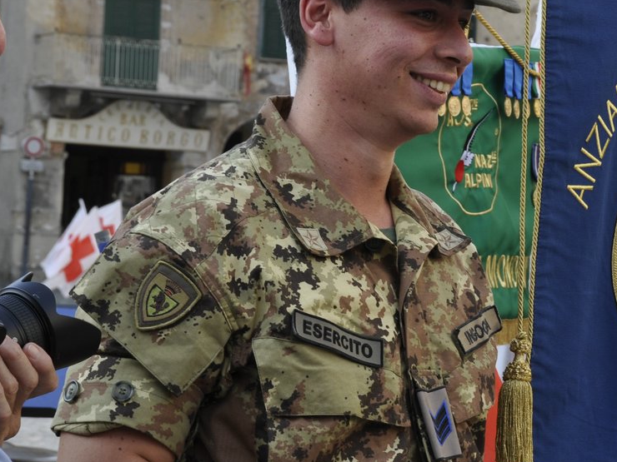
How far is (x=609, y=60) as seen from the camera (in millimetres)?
2814

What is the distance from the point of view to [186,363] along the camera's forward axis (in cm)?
203

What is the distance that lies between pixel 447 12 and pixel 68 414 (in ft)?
2.69

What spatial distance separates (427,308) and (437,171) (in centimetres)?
345

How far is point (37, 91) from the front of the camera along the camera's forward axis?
23.2 m

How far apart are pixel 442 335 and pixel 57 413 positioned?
1.88ft

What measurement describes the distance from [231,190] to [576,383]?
87cm

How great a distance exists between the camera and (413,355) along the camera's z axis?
2234 mm

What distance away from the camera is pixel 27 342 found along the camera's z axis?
2045 millimetres

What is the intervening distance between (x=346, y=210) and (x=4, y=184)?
848 inches

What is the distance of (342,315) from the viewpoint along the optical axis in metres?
2.16

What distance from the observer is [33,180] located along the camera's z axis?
22967mm

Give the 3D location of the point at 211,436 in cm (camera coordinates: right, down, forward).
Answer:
(-13, 28, 213)

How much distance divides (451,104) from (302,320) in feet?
11.9

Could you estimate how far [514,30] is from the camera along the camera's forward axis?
907 inches

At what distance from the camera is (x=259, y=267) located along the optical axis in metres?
2.12

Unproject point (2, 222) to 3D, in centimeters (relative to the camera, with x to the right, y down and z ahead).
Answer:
(-453, -13, 2318)

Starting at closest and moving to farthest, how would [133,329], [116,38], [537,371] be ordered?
[133,329], [537,371], [116,38]

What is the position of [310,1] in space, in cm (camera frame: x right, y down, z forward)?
(0, -35, 232)

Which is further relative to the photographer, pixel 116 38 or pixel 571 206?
pixel 116 38

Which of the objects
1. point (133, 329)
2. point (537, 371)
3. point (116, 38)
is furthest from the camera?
point (116, 38)

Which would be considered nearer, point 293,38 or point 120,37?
point 293,38

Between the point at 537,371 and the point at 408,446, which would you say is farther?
the point at 537,371
